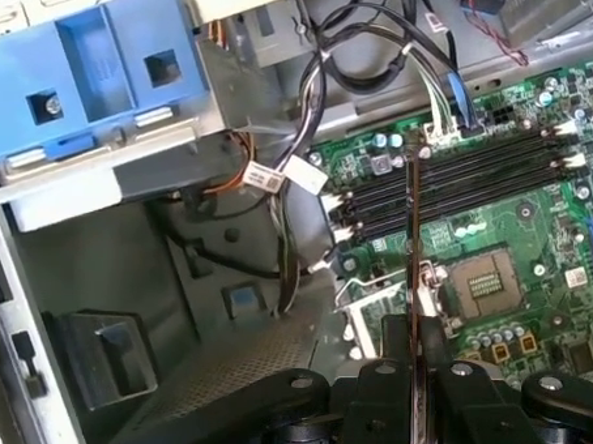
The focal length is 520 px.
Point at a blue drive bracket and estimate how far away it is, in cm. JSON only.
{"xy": [51, 85], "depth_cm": 17.4}
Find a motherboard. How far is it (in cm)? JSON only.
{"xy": [576, 259], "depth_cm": 33.4}
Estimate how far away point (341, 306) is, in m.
0.312
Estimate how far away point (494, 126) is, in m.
0.327
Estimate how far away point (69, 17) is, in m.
0.174
